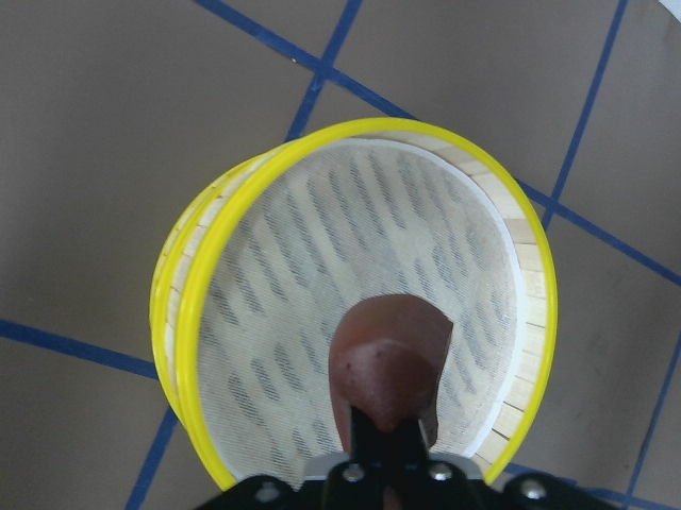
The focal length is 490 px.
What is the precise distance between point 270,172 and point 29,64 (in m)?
0.184

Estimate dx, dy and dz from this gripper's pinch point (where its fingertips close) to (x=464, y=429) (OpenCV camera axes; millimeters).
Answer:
(66, 56, 159)

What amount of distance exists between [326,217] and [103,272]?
5.95 inches

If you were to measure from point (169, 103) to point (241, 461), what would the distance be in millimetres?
223

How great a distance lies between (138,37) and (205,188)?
4.00 inches

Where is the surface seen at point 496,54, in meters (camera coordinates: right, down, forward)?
(0.127, -0.168, 0.414)

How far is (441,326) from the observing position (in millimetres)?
156

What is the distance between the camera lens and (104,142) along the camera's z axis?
1.004 ft

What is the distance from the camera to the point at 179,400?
0.708ft

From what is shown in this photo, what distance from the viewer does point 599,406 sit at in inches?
19.49

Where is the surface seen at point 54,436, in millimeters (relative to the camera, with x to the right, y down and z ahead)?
(-182, 114, 307)

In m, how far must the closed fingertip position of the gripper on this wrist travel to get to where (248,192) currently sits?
0.114

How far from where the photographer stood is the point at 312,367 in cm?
27.5

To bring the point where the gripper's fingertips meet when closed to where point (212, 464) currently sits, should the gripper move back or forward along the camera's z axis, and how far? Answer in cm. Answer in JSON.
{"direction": "forward", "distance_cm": 5.7}

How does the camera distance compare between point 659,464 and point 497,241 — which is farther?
point 659,464

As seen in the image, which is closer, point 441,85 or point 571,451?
point 441,85

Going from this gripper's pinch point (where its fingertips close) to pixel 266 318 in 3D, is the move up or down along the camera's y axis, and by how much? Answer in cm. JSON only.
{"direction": "up", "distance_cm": 2.4}

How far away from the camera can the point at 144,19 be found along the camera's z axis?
1.014ft

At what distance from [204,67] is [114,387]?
0.218 m

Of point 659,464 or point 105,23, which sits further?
point 659,464

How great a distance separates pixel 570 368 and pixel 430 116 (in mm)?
279

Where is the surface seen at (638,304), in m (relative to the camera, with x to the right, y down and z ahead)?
(0.303, 0.052, 0.506)

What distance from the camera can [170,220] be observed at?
32.4cm

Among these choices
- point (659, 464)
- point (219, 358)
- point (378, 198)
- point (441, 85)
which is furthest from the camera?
point (659, 464)

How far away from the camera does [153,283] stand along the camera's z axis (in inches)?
12.36

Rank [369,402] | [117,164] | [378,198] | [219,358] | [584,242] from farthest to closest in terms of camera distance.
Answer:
1. [584,242]
2. [117,164]
3. [378,198]
4. [219,358]
5. [369,402]

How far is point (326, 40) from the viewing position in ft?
1.168
